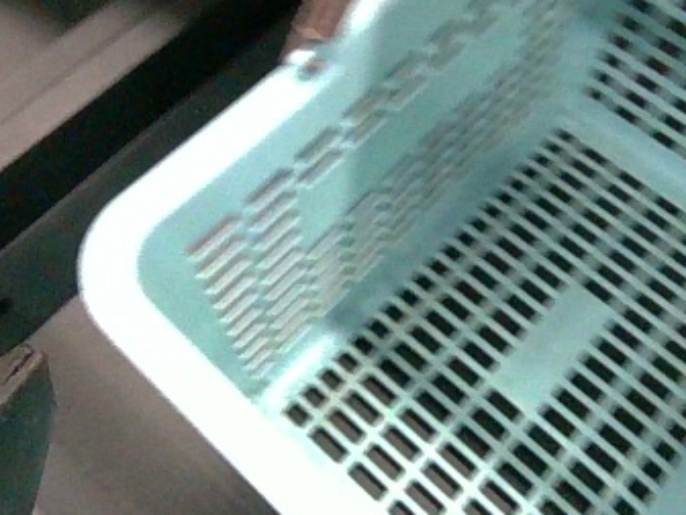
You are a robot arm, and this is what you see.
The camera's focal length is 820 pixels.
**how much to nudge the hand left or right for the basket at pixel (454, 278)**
Right 76 millimeters

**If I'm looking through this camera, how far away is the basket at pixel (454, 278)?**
458 millimeters

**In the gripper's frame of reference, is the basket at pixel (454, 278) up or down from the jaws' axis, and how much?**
Down 198 millimeters

